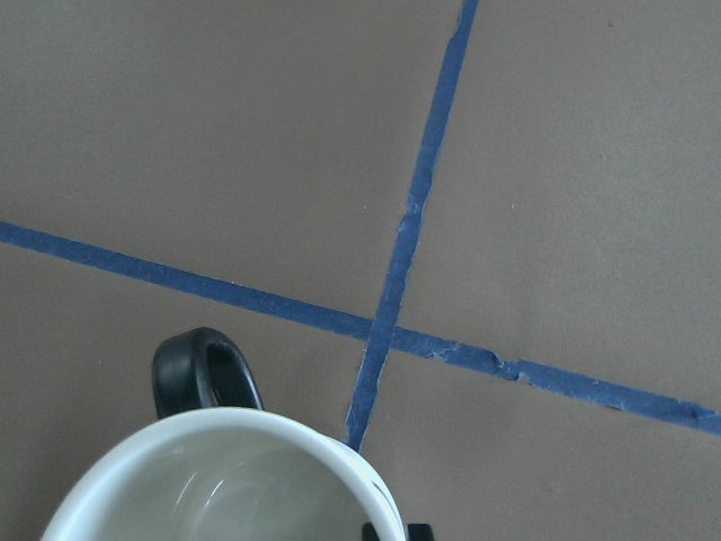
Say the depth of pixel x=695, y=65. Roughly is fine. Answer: 252 millimeters.
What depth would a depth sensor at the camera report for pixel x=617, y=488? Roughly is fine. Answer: 199 millimeters.
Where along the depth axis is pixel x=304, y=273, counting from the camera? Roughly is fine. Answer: 239 millimeters.
